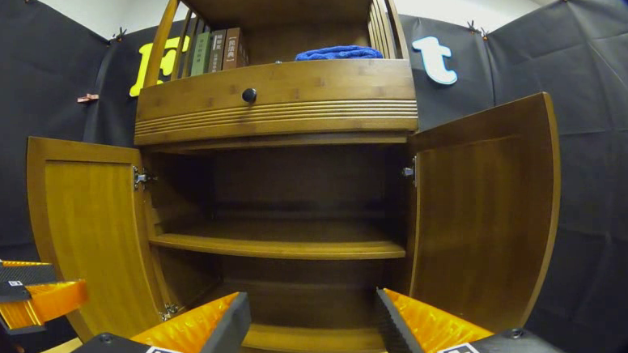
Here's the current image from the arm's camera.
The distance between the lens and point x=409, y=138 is 425 mm.
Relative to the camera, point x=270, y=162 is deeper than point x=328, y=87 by 415 mm.
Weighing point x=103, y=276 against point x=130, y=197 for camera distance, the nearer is point x=103, y=276.
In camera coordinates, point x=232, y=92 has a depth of 429 mm.
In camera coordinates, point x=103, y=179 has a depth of 352 mm.
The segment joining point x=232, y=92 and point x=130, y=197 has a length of 311 mm.
